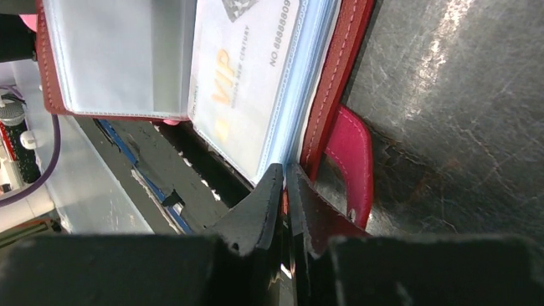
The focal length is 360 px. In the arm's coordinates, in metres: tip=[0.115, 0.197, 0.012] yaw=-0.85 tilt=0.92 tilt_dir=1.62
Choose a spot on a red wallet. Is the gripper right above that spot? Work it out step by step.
Red wallet: at (336, 131)
Going straight down, the gripper lands at: (296, 164)
Error right in the picture ≈ 0.021 m
Error up in the picture ≈ 0.022 m
Picture right, in the arm's axes = (cos(yaw), sin(yaw)) = (cos(-0.85), sin(-0.85)) = (0.660, -0.751)
Picture up, in the arm's axes = (-sin(yaw), cos(yaw)) = (0.751, 0.660)
Move = error right × picture right + error up × picture up = 0.021 × (0.660, -0.751) + 0.022 × (0.751, 0.660) = (0.030, -0.001) m
New position = tip + move = (0.115, 0.197) + (0.030, -0.001) = (0.145, 0.196) m
Length of the move = √(0.030² + (-0.001)²) = 0.030 m
Lined up (within 0.02 m)? 0.030 ≥ 0.02, so no
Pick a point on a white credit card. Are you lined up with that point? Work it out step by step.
White credit card: at (247, 6)
Going straight down, the gripper lands at: (296, 164)
Error right in the picture ≈ -0.015 m
Error up in the picture ≈ 0.064 m
Picture right, in the arm's axes = (cos(yaw), sin(yaw)) = (cos(-0.85), sin(-0.85)) = (0.660, -0.751)
Picture up, in the arm's axes = (-sin(yaw), cos(yaw)) = (0.751, 0.660)
Move = error right × picture right + error up × picture up = -0.015 × (0.660, -0.751) + 0.064 × (0.751, 0.660) = (0.038, 0.054) m
New position = tip + move = (0.115, 0.197) + (0.038, 0.054) = (0.153, 0.251) m
Length of the move = √(0.038² + 0.054²) = 0.066 m
Lined up (within 0.02 m)? 0.066 ≥ 0.02, so no
